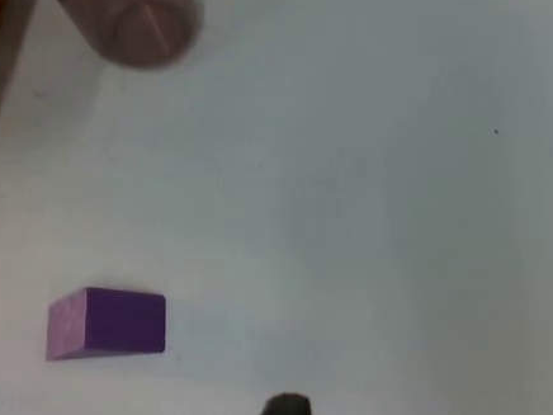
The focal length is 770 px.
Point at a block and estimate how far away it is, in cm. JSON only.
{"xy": [94, 322], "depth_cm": 36.3}
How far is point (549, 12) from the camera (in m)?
0.442
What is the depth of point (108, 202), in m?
0.414
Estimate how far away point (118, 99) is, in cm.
43.3
